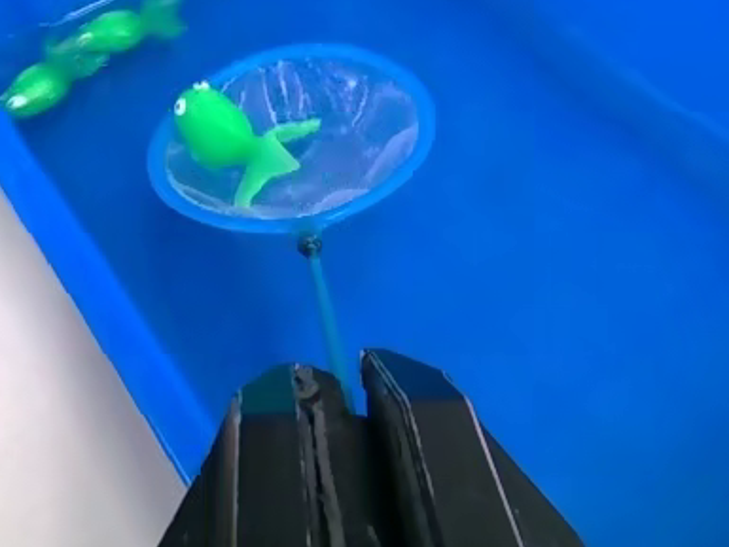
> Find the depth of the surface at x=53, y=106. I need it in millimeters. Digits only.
247
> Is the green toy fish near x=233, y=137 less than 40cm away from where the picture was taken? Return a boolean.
True
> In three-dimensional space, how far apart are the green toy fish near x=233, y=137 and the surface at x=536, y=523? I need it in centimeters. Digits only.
14.8
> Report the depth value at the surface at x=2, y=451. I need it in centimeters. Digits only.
20.3
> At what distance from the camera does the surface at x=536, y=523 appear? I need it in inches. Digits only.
2.5
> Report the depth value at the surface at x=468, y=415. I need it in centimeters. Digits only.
7.2
